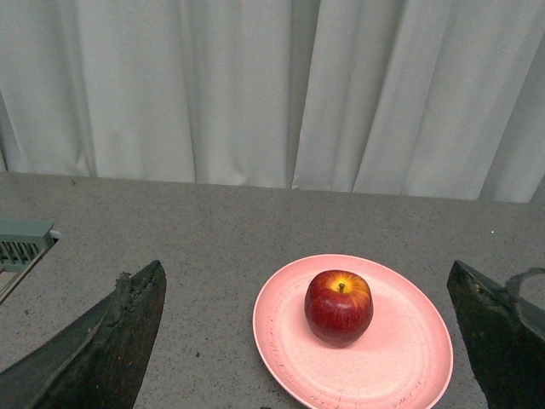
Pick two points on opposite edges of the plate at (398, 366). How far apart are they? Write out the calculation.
Actual size ≈ 22.4 cm
Edge pixels: (254, 331), (447, 331)
Apparent size = 447 - 254 = 193 px
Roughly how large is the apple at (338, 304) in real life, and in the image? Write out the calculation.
Actual size ≈ 8.3 cm
Edge pixels: (332, 345), (344, 271)
Apparent size = √((344 - 332)² + (345 - 271)²) = 75 px
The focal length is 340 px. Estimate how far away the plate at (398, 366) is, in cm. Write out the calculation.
Depth = focal length · actual size / apparent size = 340 · 22.4 / 193 = 39.5 cm
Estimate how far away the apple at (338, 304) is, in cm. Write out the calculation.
Depth = focal length · actual size / apparent size = 340 · 8.3 / 75 = 37.6 cm
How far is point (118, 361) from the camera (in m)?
0.074
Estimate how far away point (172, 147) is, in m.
0.666
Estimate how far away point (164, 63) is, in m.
0.577
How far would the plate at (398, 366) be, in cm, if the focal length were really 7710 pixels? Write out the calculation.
Depth = focal length · actual size / apparent size = 7710 · 22.4 / 193 = 894.8 cm
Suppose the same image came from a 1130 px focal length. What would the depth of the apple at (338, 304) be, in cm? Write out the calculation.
Depth = focal length · actual size / apparent size = 1130 · 8.3 / 75 = 125.1 cm
